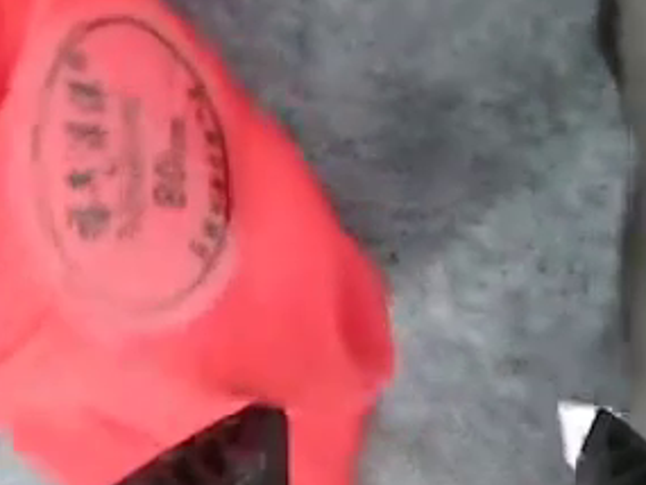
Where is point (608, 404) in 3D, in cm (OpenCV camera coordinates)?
(5.5, 3.1, 19.6)

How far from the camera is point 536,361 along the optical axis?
193 mm

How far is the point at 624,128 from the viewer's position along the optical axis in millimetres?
172

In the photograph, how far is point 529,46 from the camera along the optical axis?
167 mm

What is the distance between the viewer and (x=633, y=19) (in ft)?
0.515

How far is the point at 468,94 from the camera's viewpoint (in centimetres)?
17.1

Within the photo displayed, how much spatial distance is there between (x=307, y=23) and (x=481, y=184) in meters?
0.041

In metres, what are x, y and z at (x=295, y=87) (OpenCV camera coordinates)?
(-0.005, -0.026, 0.172)

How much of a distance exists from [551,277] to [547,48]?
4.2cm

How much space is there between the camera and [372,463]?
0.674 ft

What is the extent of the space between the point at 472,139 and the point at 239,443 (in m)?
0.074

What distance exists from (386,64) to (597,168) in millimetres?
40

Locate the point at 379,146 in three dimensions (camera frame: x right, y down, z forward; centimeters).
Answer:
(1.0, -1.6, 17.5)

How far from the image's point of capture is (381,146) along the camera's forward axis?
0.175 metres

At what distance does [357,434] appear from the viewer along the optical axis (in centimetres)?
19.9

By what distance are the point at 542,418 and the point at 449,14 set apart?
0.266ft

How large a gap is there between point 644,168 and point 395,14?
4.9cm

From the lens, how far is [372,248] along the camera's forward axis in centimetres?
18.4
